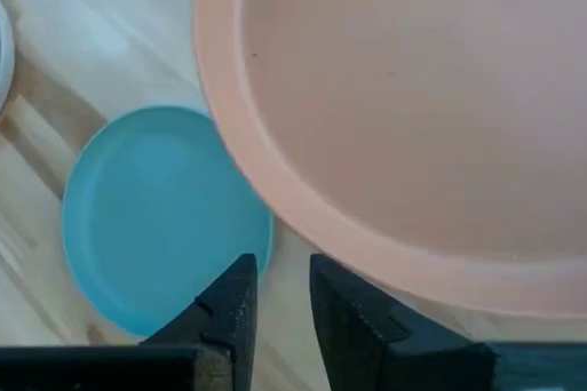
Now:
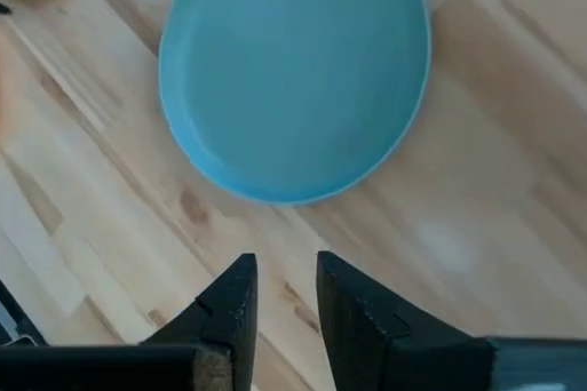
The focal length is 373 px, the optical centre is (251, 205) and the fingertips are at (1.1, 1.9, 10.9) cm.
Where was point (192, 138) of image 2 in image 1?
[94, 280]
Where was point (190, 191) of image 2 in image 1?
[96, 328]
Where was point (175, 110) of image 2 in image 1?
[76, 248]
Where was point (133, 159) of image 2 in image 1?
[43, 295]
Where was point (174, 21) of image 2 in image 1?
[80, 170]
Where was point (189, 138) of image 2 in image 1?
[91, 280]
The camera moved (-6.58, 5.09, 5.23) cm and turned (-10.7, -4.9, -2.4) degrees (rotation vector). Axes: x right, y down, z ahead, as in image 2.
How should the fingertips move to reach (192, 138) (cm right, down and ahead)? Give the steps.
Same point in image 1: (94, 280)
Lens distortion: small
Without the rotation = (94, 280) rotated by (10.7, 4.9, 2.4) degrees = (131, 202)
Parallax in y = 202 - 138 = 64 px
Pixels from centre = 202 - 205 = -3 px
Depth = (focal length · move down - pixels from centre · move ahead) / parallax = (373 · 5.09 - (-3) · 5.23) / 64 = (1898.57 - (-15.69)) / 64 = 1914.26 / 64 = 29.9 cm
Right of the camera = (x - centre x) · depth / focal length = (192 - 251) · 29.9 / 373 = -4.7 cm
Down from the camera = (y - centre y) · depth / focal length = (138 - 205) · 29.9 / 373 = -5.4 cm
From the fingertips = (right, down, depth) - fingertips = (-4.7, -5.4, 29.9) - (1.1, 1.9, 10.9) = (-5.8, -7.3, 19.0) cm
Is that point where the fingertips would close? no
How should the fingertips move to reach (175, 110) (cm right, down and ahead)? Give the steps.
Same point in image 1: (76, 248)
Lens distortion: small
Without the rotation = (76, 248) rotated by (10.7, 4.9, 2.4) degrees = (114, 171)
Parallax in x = 114 - 175 = -61 px
Pixels from centre = 114 - 251 = -137 px
Depth = (focal length · move right - pixels from centre · move ahead) / parallax = (373 · (-6.58) - (-137) · 5.23) / (-61) = (-2454.34 - (-716.51)) / (-61) = -1737.83 / (-61) = 28.5 cm
Right of the camera = (x - centre x) · depth / focal length = (175 - 251) · 28.5 / 373 = -5.8 cm
Down from the camera = (y - centre y) · depth / focal length = (110 - 205) · 28.5 / 373 = -7.3 cm
From the fingertips = (right, down, depth) - fingertips = (-5.8, -7.3, 28.5) - (1.1, 1.9, 10.9) = (-6.9, -9.2, 17.6) cm
Is that point where the fingertips would close? no
